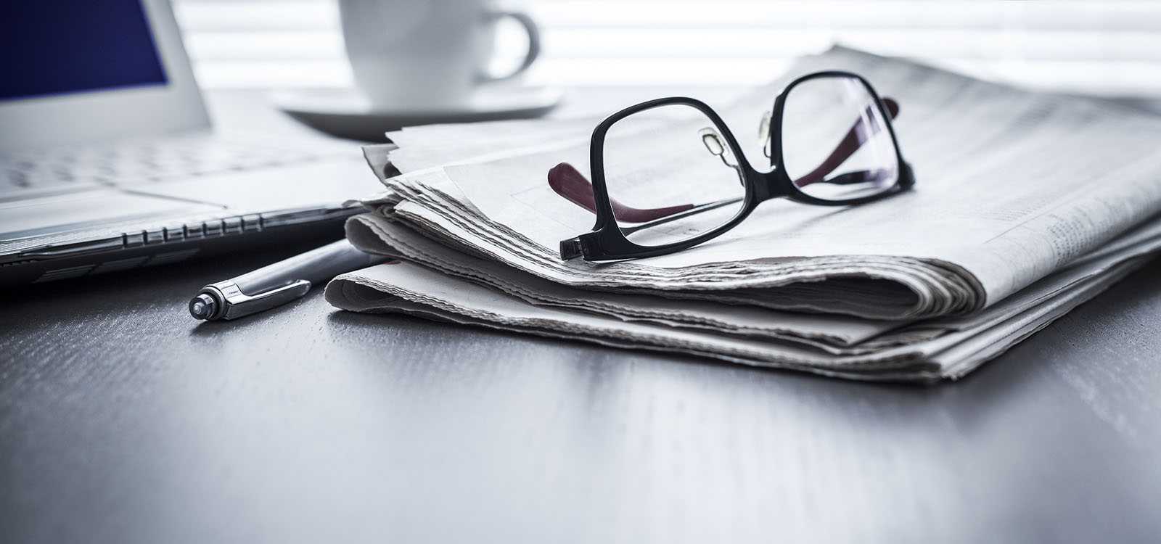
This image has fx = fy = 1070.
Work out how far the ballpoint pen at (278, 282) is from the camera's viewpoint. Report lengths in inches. Somewhere near 14.5 inches.
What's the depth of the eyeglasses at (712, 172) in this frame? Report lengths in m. 0.426 metres or so.
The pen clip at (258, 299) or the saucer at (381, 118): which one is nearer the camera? It's the pen clip.
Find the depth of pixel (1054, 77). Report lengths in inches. 31.8 inches from the camera.
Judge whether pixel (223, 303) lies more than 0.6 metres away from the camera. No
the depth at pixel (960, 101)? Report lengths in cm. The camera is 54.7 centimetres from pixel (960, 101).
